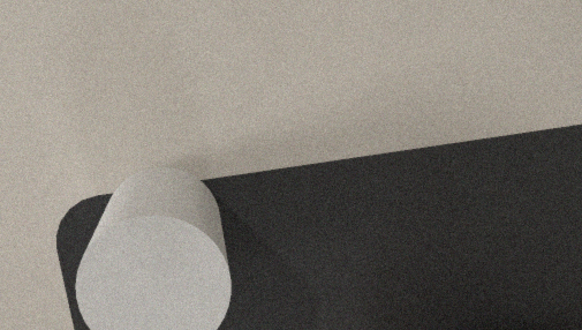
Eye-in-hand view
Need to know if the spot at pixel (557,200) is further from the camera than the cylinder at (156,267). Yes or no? Yes
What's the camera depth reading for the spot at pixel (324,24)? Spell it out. Six inches
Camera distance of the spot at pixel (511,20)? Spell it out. Six inches
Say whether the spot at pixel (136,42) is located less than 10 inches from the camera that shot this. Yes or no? Yes
